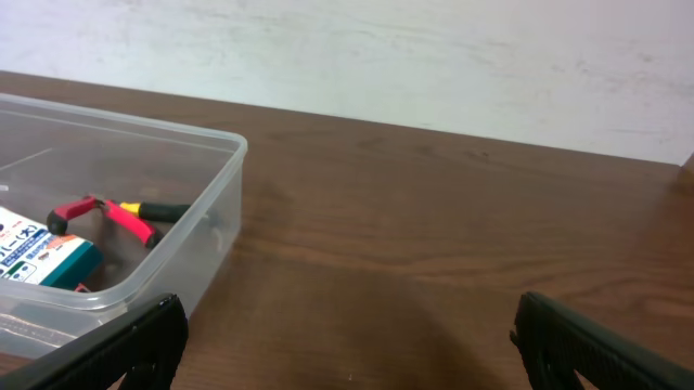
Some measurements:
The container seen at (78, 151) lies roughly 37.5cm from the fingertips.
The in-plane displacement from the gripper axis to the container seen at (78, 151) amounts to 26.7cm left and 3.5cm down.
